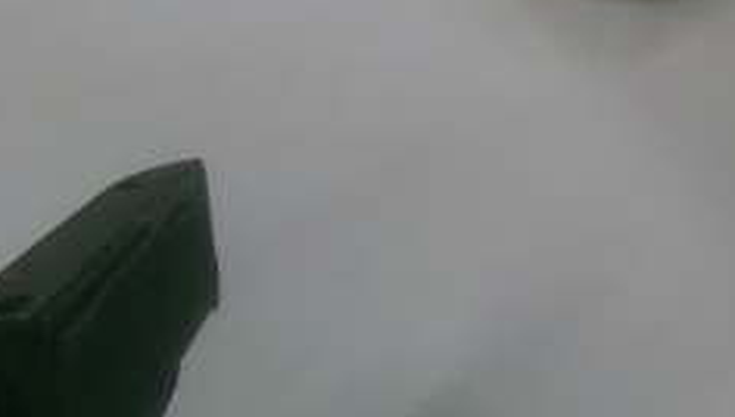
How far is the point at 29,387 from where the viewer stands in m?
0.067

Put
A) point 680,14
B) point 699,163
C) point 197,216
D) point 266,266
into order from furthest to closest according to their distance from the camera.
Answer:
point 680,14, point 699,163, point 266,266, point 197,216

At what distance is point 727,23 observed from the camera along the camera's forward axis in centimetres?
25.6

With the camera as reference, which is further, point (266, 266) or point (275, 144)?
point (275, 144)

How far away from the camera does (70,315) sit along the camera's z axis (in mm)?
69

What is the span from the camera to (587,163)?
20.6cm

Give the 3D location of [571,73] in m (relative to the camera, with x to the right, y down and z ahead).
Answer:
(0.074, -0.049, 0.236)

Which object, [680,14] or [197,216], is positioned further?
[680,14]

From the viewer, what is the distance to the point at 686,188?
19.8 centimetres

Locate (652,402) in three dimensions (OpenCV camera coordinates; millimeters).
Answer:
(67, 46, 156)

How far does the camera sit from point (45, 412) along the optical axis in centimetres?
6.7

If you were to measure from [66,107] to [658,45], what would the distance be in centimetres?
21.2

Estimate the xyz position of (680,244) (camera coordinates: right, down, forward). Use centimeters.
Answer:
(8.9, 1.0, 18.5)

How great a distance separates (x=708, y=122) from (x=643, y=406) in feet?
0.362

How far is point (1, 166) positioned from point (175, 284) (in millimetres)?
150

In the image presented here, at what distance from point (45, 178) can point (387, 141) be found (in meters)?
0.100

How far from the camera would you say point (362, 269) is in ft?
0.600

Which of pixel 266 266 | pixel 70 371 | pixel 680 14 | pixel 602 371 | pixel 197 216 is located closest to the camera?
pixel 70 371

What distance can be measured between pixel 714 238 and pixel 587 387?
6.4 cm

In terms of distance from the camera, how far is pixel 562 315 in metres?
0.172

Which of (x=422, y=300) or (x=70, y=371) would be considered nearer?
(x=70, y=371)

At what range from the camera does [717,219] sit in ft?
0.624

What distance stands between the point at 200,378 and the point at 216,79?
0.110 meters
